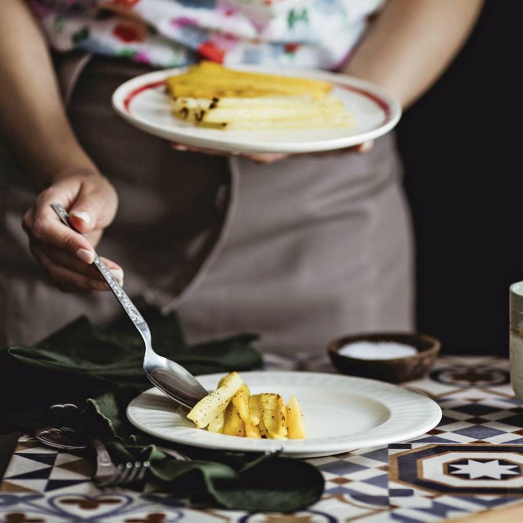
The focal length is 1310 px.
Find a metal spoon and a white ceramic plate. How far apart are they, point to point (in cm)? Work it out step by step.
Metal spoon: at (153, 362), depth ≈ 104.0 cm
White ceramic plate: at (320, 405), depth ≈ 104.4 cm
Gap across the image ≈ 13.8 cm
Depth gap = 104.4 − 104.0 = 0.4 cm
Total distance = √(gap across the image² + depth gap²) = √(13.8² + 0.4²) = 13.8 cm
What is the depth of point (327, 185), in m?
1.464
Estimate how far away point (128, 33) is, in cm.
135.1
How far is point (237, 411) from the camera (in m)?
0.967
